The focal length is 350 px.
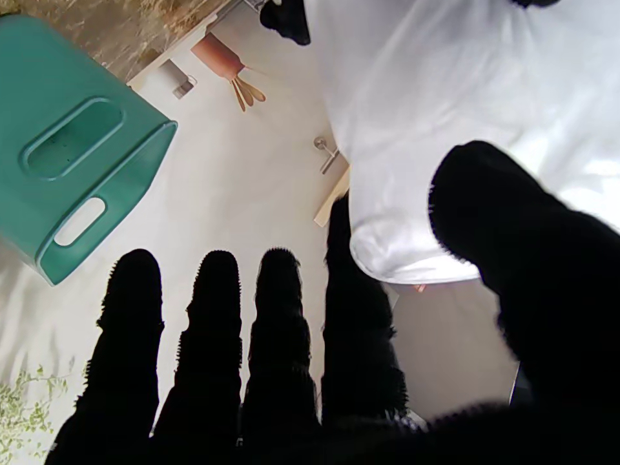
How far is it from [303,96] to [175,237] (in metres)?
0.431

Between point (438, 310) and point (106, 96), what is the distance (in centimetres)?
81.0

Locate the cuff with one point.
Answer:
(492, 96)

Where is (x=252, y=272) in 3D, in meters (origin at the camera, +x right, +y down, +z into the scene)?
(-0.113, 0.078, 0.683)

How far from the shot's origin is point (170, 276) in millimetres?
612

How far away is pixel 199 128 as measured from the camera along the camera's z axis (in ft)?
2.249

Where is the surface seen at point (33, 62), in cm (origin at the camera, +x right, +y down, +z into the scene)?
(-20.7, -12.8, 24.5)

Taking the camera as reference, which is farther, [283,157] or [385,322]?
[283,157]

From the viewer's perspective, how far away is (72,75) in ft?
0.840

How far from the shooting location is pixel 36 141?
0.226 m

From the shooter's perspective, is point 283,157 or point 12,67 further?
point 283,157

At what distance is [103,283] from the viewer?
1.828 ft

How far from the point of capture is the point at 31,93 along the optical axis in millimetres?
235

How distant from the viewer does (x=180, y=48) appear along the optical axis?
68.4 centimetres

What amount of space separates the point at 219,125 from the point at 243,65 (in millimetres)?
157

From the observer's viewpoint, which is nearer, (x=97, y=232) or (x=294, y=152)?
(x=97, y=232)

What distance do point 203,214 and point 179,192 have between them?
0.200 feet

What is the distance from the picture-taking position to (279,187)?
29.04 inches
